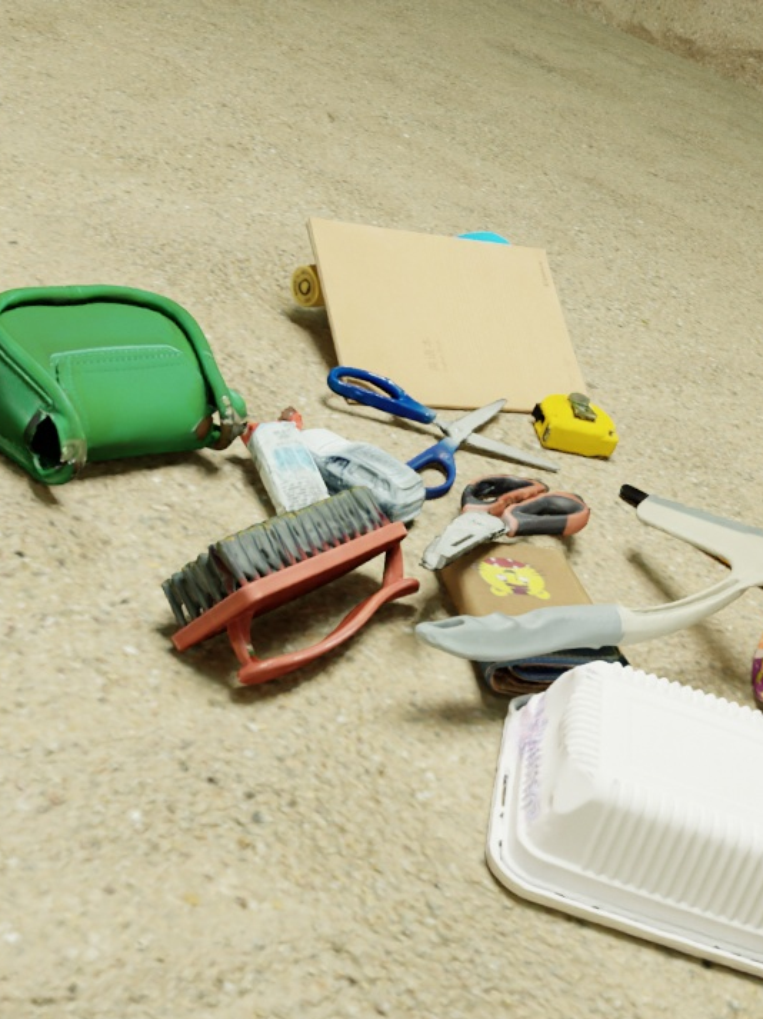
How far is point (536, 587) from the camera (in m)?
0.70
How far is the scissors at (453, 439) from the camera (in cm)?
87.5
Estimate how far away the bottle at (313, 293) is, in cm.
102.4
